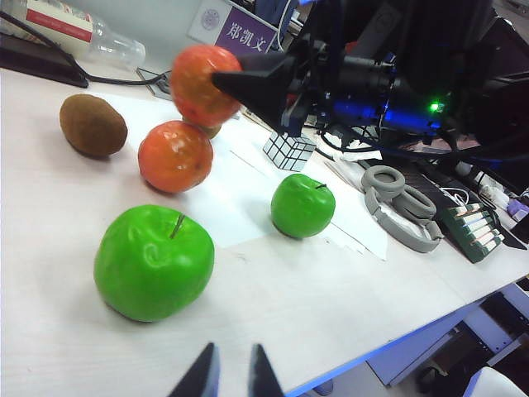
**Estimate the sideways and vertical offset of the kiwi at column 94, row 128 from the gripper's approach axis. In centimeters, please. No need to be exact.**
Left: 17 centimeters, down: 4 centimeters

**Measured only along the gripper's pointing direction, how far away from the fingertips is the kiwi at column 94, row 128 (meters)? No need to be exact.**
~0.29 meters

